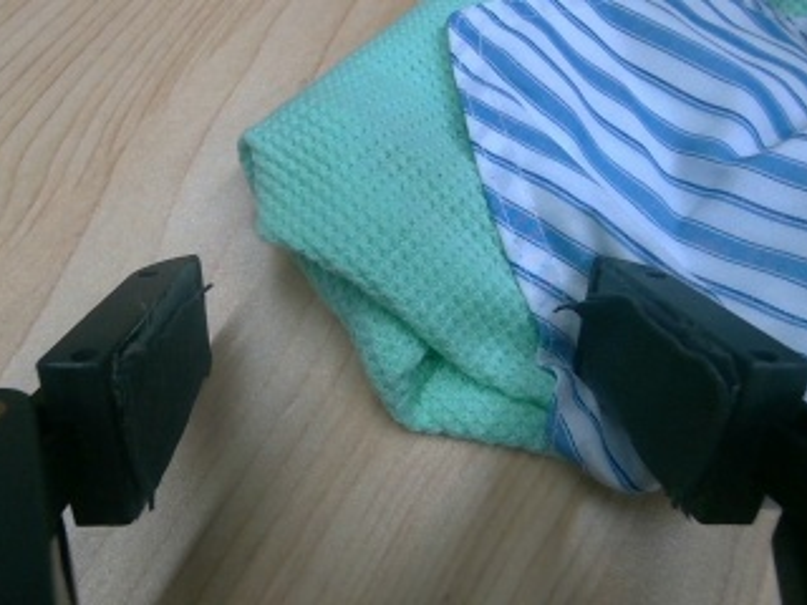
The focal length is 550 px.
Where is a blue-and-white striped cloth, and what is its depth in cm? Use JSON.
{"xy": [684, 155], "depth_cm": 10.4}
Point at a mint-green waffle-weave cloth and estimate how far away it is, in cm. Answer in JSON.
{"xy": [356, 160], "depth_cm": 9.1}
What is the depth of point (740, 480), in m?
0.063
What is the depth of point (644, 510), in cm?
9.5
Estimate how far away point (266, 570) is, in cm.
8.9
